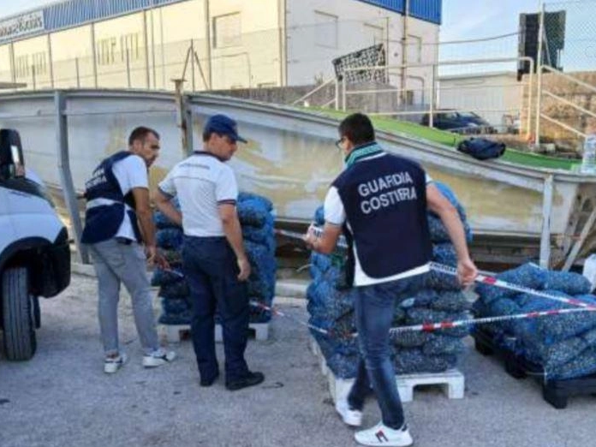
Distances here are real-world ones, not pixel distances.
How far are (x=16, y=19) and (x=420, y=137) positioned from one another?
109 ft

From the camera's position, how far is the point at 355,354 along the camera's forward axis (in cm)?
376

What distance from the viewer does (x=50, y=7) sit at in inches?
1229

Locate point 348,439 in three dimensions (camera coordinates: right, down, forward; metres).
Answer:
(0.27, 1.18, 3.36)

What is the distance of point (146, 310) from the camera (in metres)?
4.38

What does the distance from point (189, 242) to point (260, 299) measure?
121cm

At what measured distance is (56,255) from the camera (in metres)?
4.83

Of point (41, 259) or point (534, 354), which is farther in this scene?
point (41, 259)

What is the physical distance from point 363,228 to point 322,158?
11.8ft

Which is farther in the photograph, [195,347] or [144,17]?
[144,17]

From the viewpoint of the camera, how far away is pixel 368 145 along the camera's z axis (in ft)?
10.3

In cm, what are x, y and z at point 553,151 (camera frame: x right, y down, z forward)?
(393, -110, 940)

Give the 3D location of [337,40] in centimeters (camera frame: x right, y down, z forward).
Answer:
(140, -642, 2161)

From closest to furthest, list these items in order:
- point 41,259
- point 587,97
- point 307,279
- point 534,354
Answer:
1. point 534,354
2. point 41,259
3. point 307,279
4. point 587,97

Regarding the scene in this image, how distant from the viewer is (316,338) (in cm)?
430

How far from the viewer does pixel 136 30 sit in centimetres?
2633

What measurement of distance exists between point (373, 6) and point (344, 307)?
2455 cm

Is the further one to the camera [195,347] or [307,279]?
[307,279]

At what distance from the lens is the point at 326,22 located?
22986 millimetres

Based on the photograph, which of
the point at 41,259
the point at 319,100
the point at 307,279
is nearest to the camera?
the point at 41,259

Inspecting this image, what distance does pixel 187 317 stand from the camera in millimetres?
5042

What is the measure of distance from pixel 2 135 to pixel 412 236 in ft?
9.66

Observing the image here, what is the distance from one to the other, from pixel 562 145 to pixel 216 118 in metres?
7.44
